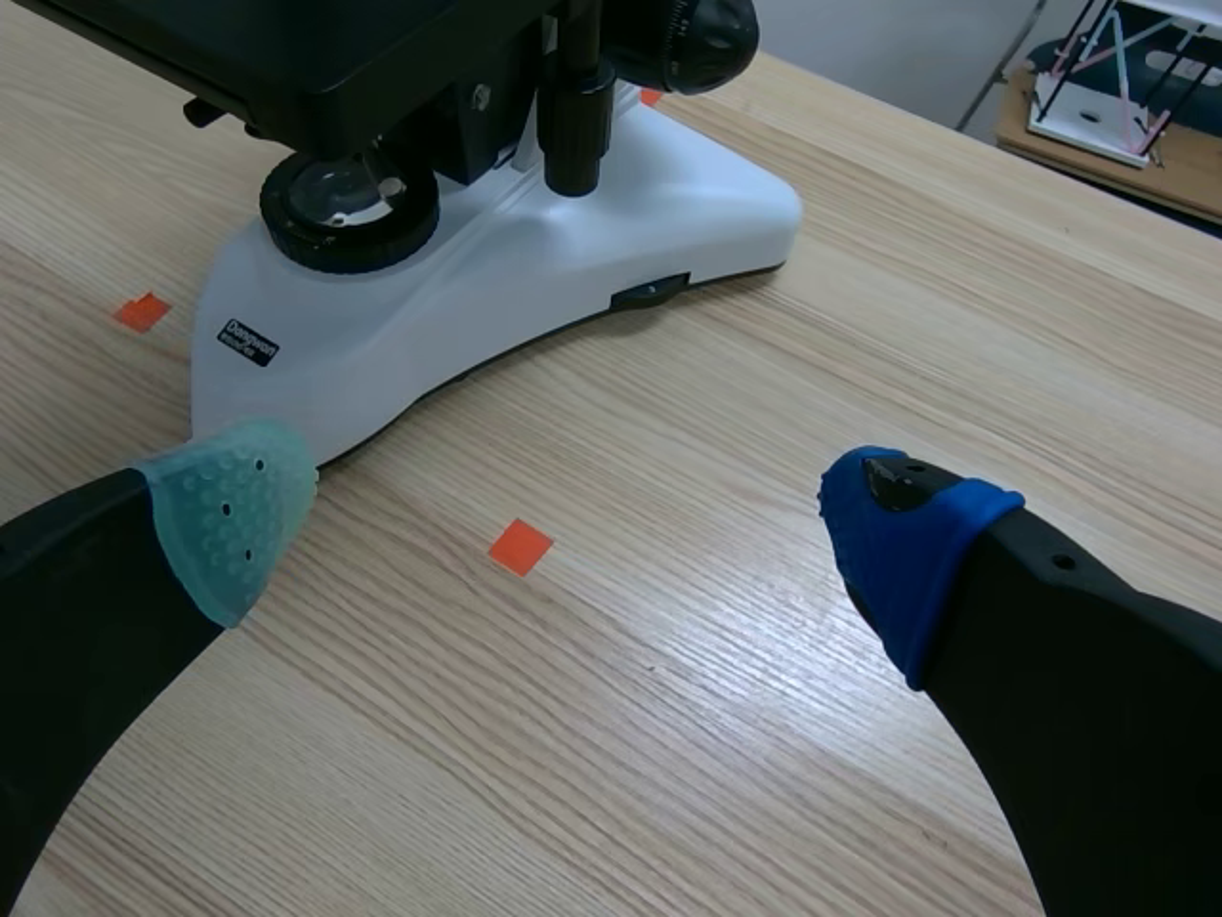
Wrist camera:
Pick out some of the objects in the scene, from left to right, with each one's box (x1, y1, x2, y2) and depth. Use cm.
1. white and black microscope: [19, 0, 802, 464]; 28.5 cm
2. orange square sticker: [115, 292, 170, 334]; 34.3 cm
3. white metal stand: [193, 103, 802, 464]; 29.9 cm
4. orange square sticker: [489, 520, 554, 577]; 30.3 cm
5. white metal stand: [1029, 0, 1222, 168]; 99.0 cm

